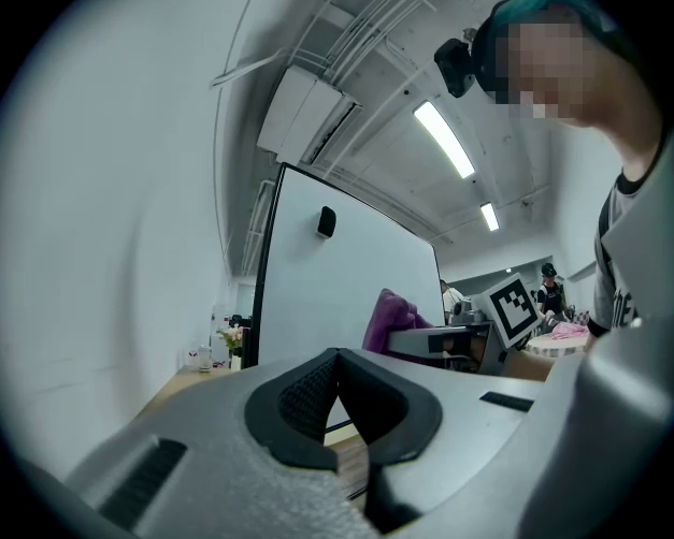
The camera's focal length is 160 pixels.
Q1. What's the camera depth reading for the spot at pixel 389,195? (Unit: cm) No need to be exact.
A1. Approx. 293 cm.

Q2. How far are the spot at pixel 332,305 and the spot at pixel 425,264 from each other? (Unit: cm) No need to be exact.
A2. Approx. 80 cm.

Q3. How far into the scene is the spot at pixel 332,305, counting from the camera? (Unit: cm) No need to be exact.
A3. Approx. 50 cm.

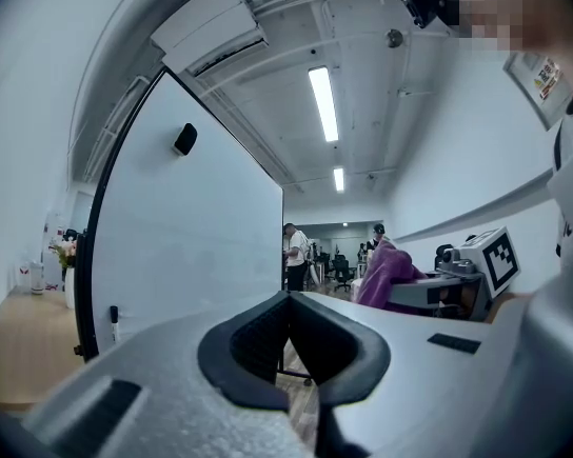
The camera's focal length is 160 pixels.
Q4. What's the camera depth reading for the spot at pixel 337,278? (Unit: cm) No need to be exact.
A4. Approx. 457 cm.

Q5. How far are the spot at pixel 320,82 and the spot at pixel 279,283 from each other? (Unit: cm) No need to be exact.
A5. Approx. 199 cm.

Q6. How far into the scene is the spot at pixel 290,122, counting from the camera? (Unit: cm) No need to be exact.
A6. Approx. 254 cm.

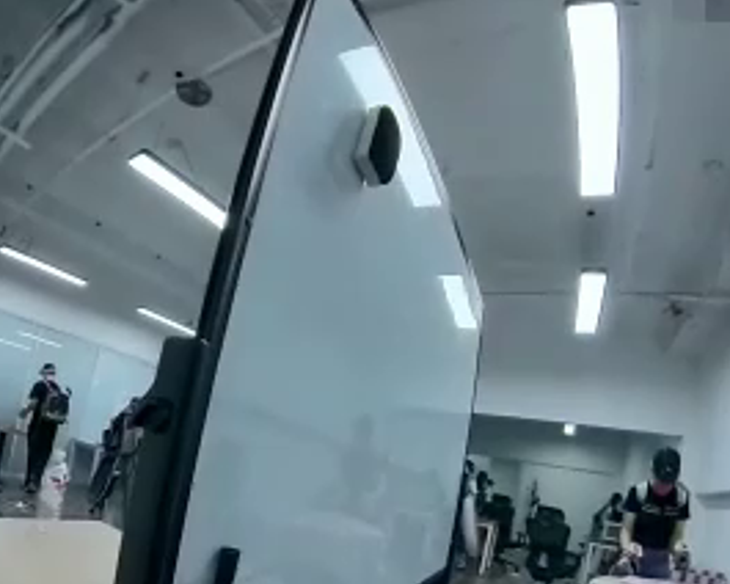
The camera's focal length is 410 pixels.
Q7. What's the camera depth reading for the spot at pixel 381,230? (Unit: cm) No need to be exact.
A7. Approx. 63 cm.

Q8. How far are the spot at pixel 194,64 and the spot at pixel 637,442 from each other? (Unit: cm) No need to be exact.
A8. Approx. 582 cm.

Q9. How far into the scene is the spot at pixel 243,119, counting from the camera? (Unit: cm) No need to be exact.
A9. Approx. 319 cm.

